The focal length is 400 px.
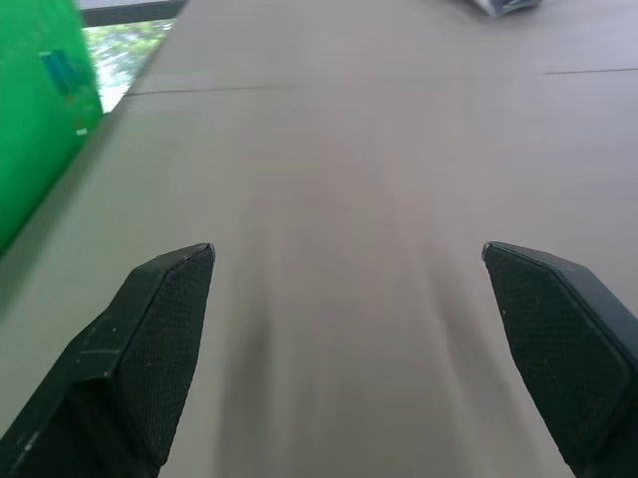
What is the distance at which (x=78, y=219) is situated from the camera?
8.33 inches

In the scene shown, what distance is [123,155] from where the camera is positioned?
0.828ft

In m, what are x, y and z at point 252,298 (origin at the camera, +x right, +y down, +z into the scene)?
(-0.027, 0.025, 0.166)

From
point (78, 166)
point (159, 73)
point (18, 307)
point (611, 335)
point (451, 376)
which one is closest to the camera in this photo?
point (611, 335)

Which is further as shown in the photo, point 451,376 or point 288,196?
point 288,196

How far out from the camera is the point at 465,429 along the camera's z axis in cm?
11.7

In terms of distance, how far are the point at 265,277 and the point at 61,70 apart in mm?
204

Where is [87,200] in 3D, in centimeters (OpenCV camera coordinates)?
(-13.1, -2.2, 22.3)

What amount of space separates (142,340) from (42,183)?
23.0 cm

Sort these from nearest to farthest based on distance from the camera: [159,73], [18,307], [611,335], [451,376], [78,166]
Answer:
1. [611,335]
2. [451,376]
3. [18,307]
4. [78,166]
5. [159,73]

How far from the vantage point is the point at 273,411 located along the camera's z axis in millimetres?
133

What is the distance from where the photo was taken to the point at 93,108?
0.281m

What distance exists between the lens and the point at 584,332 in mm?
63

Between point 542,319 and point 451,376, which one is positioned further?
point 451,376

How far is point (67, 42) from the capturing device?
0.834 ft

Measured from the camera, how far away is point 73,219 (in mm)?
212

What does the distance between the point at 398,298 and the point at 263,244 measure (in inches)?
2.66

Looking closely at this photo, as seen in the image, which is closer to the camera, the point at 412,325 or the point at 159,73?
the point at 412,325

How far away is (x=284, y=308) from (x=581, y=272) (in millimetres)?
111

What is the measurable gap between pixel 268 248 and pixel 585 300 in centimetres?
13.8

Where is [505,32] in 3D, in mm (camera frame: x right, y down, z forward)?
(165, -182, 340)

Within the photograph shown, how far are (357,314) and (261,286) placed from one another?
4.3 cm

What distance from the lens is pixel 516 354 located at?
0.280 ft
